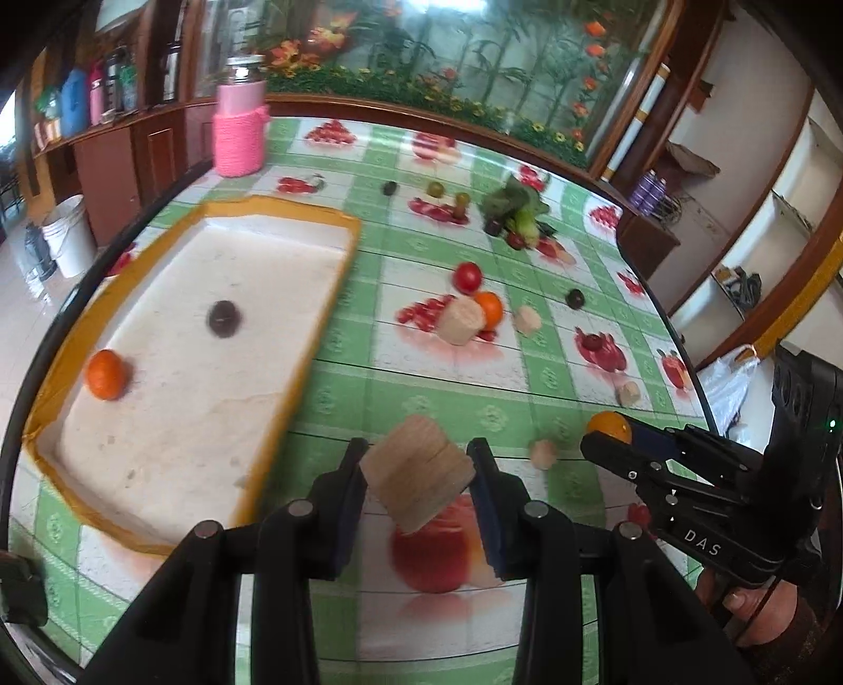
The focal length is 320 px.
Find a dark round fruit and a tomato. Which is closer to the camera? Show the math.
Dark round fruit: at (224, 317), depth: about 20.3 cm
Tomato: at (467, 279), depth: about 30.0 cm
Depths: 20.3 < 30.0
Closer to the camera: dark round fruit
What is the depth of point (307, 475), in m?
0.178
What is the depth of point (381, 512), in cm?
17.7
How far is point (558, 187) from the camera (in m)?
0.525
